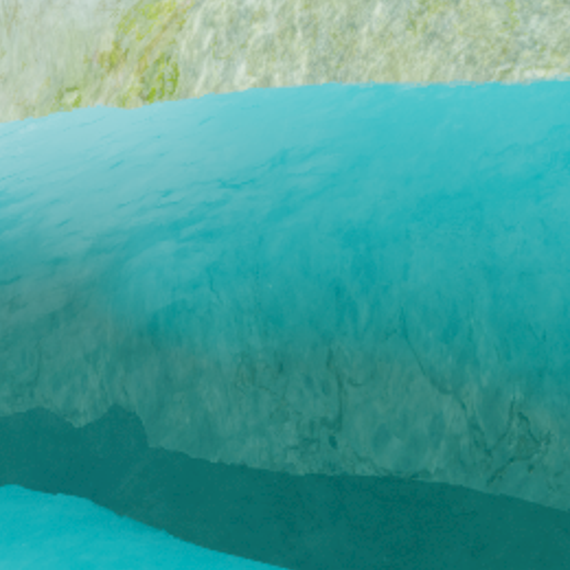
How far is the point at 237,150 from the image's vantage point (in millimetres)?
20544

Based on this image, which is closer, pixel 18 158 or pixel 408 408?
pixel 408 408

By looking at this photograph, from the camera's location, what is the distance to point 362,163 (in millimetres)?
17192

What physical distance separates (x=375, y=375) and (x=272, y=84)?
9312mm

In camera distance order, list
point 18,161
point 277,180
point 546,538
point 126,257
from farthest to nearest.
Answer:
point 18,161 → point 126,257 → point 277,180 → point 546,538

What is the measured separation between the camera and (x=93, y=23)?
1024 inches

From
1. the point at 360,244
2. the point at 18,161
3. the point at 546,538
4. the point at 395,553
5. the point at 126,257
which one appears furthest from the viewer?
the point at 18,161

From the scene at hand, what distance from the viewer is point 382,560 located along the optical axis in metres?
14.8

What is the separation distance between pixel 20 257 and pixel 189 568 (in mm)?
18523

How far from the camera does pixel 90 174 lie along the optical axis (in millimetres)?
23862

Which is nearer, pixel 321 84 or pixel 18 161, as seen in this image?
pixel 321 84

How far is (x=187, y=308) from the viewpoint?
1791 centimetres

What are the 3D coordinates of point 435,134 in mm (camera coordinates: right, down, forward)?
(3387, -3547, 16204)

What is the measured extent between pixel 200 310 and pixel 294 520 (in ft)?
17.0

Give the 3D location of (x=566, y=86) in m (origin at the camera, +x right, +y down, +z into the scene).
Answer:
(5.74, -4.18, 14.64)

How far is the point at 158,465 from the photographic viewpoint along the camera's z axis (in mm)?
17751

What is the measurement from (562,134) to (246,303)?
25.8 feet

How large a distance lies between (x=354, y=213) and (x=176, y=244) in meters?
4.99

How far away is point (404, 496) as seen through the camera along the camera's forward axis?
15.6m

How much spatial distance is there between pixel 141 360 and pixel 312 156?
23.9ft

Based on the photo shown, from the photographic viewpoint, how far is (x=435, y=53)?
16877mm

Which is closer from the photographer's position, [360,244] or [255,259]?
[360,244]

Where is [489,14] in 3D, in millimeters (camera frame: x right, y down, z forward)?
(4784, -6446, 16251)
